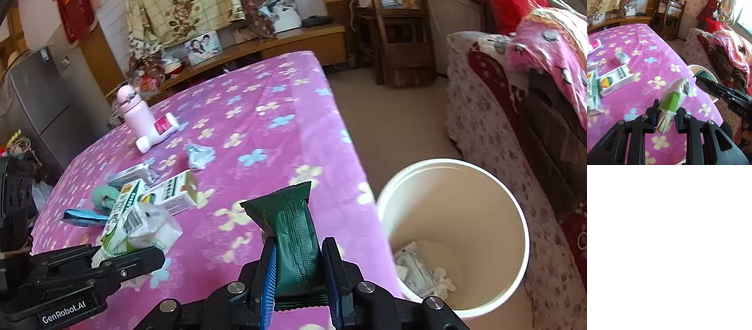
the rainbow box at [616, 80] depth from viewpoint (meters):
0.160
the point at [728, 81] camera distance (meters):
0.542
the point at [608, 122]/the crumpled wrapper at [621, 58] farther from lens:
crumpled wrapper at [621, 58]
distance camera to the point at [701, 23] (meters):
1.167
range offset the point at [612, 94] behind the point at [680, 85] (meters):
0.069
